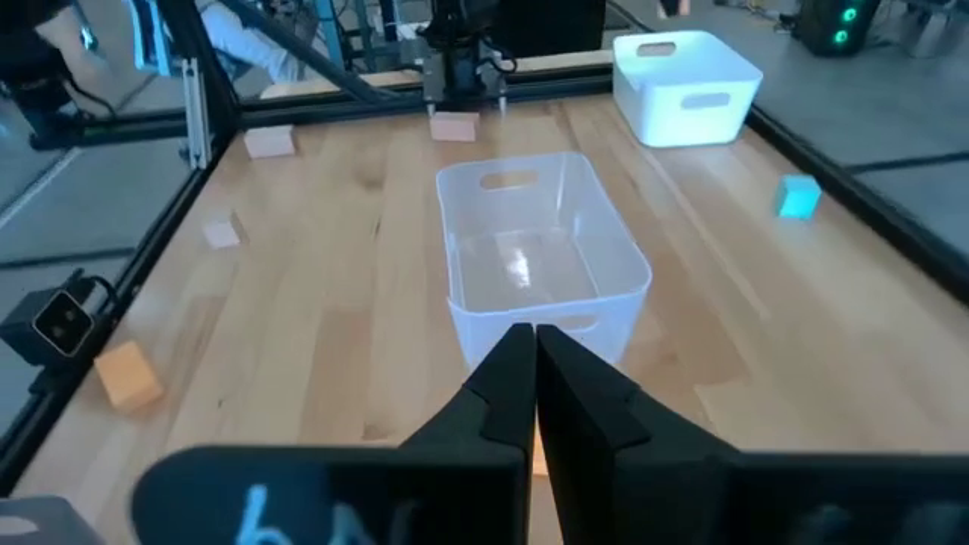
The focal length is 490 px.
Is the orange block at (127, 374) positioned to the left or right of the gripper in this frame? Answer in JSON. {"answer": "left"}
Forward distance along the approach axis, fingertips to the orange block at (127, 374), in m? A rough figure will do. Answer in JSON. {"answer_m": 0.22}
